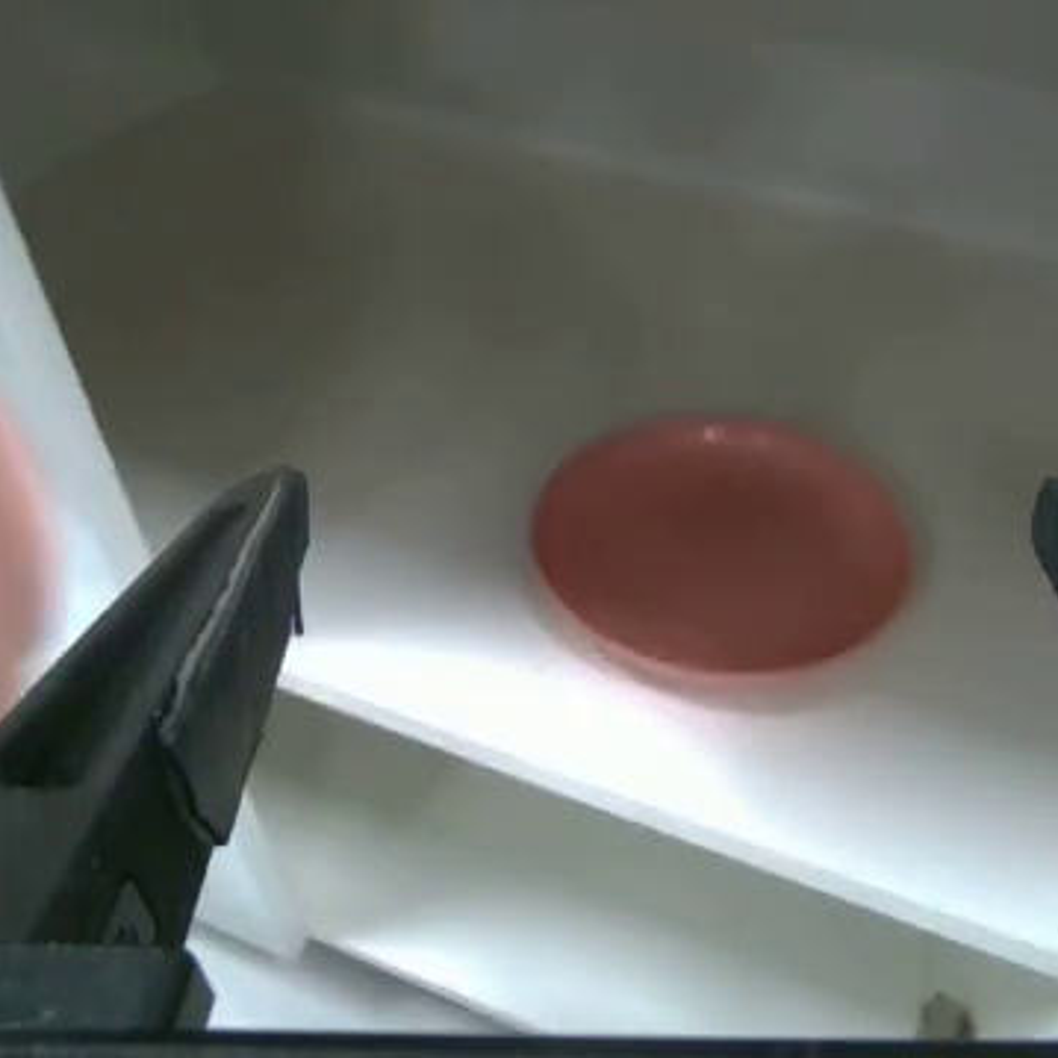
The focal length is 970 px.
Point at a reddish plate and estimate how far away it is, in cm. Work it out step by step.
Location: (717, 537)
Edge pixels: (534, 546), (909, 546)
Apparent span = 909 - 534 = 375 px
Real span: about 17.2 cm
Depth = focal length * real span / apparent span = 970 * 17.2 / 375 = 44.5 cm
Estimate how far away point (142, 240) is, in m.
0.654
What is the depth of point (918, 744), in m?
0.394
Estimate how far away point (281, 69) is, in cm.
77.9
